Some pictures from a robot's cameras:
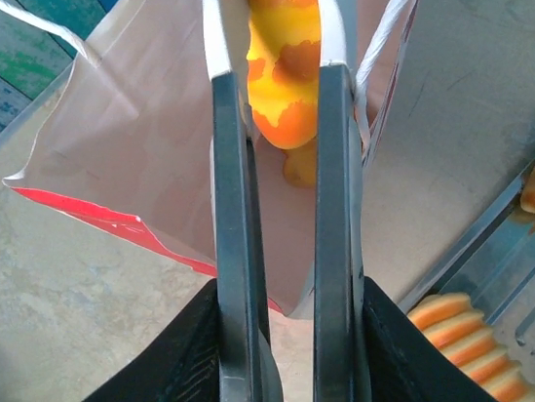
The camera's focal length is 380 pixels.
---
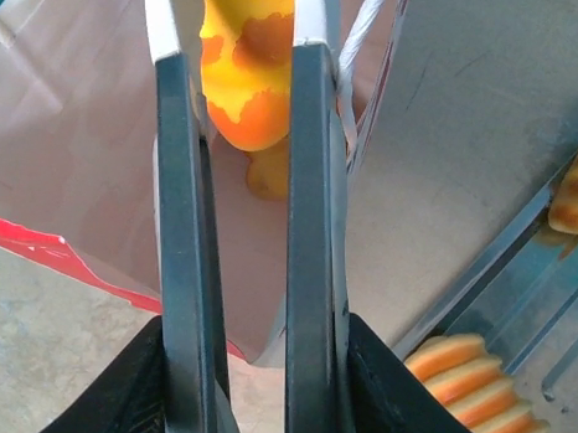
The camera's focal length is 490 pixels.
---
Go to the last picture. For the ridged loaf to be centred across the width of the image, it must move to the left.
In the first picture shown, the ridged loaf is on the right.
